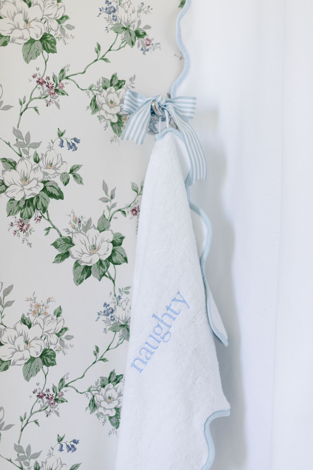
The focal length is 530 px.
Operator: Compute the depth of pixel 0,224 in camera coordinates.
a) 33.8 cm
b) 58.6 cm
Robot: b) 58.6 cm
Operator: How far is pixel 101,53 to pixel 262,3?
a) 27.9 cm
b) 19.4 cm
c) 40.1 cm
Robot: b) 19.4 cm
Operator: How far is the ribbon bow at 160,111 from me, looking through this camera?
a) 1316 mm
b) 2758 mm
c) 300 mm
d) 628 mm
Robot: d) 628 mm
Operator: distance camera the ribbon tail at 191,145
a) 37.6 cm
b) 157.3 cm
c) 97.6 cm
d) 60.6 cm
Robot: d) 60.6 cm
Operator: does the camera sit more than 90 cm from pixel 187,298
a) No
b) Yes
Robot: a) No
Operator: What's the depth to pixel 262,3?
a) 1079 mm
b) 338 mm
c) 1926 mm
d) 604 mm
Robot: d) 604 mm
